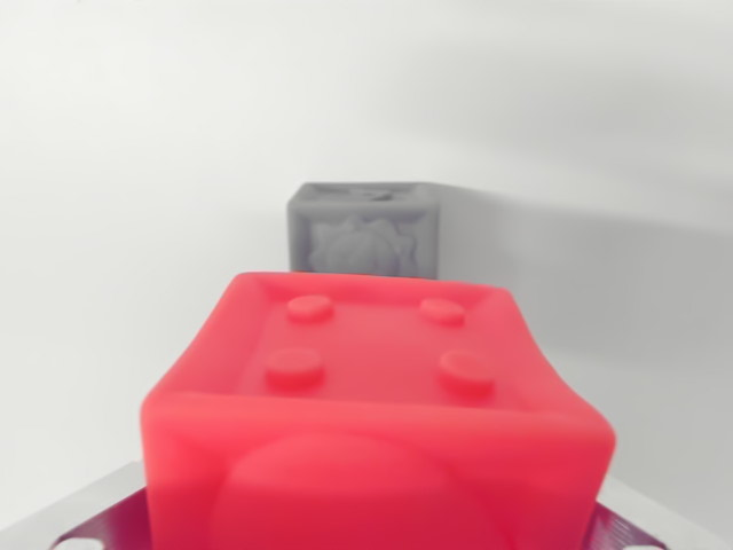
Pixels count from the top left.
For the log: distance between pixel (558, 131) and pixel (639, 487) (m)? Answer: 0.180 m
Find the depth of pixel (109, 76). Give it in m. Answer: 0.237 m
From where this photo was taken, how far away is pixel (633, 468) (m)? Answer: 0.286 m
Need depth of pixel (558, 131) from the camera. Give it in m. Answer: 0.241 m
camera to pixel (50, 324) distance pls
Give it in m. Answer: 0.268 m
